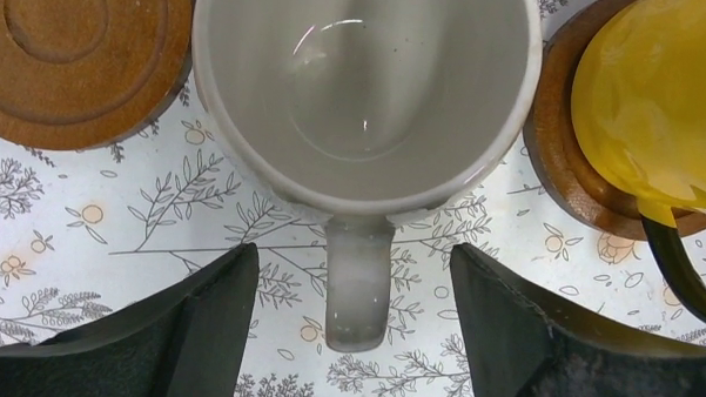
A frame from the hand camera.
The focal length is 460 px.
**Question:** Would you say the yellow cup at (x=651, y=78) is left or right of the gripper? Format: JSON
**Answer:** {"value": "right"}

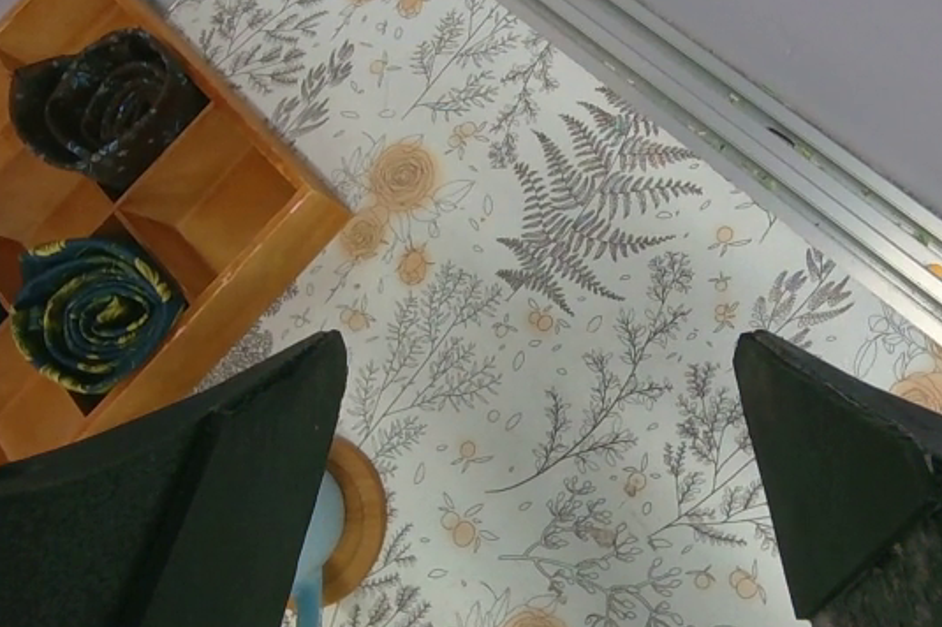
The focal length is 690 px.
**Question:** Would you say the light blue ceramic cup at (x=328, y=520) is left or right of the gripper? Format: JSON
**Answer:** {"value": "left"}

